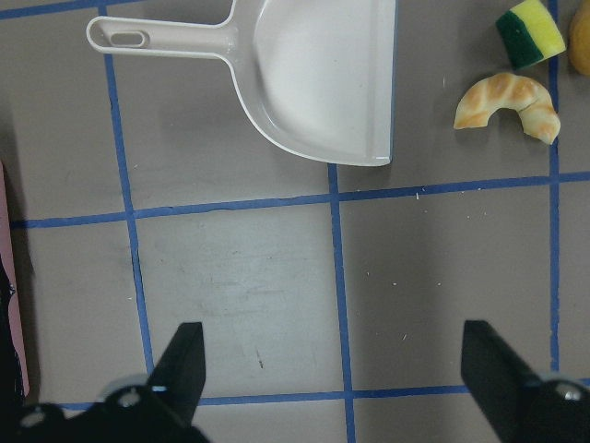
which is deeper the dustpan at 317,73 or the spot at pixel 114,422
The dustpan at 317,73 is the more distant one.
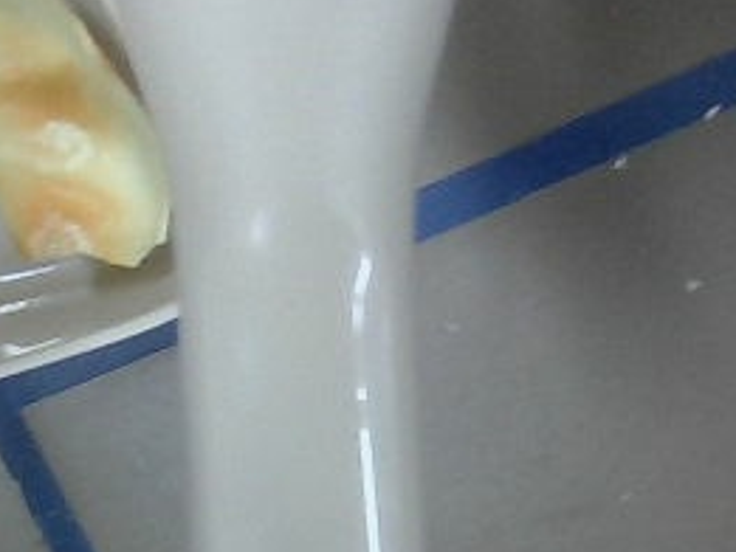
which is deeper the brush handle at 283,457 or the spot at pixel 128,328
The spot at pixel 128,328 is the more distant one.
